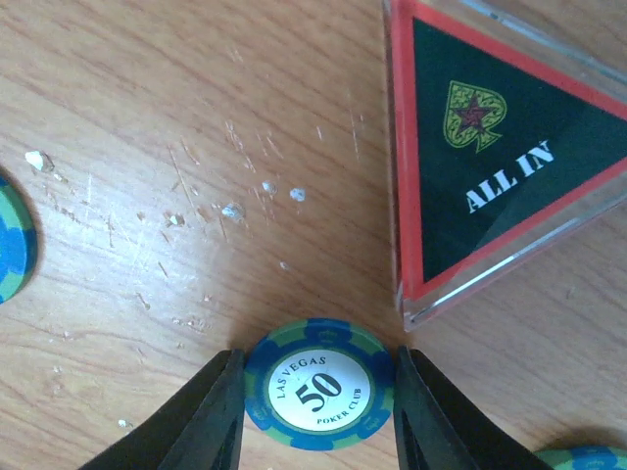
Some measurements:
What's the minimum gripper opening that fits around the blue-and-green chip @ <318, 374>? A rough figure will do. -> About 3 cm.
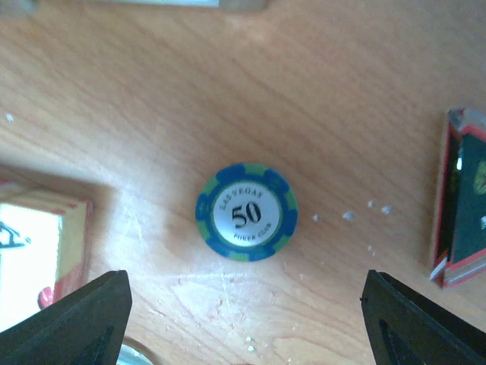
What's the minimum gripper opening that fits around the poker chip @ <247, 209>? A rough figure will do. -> About 4 cm.
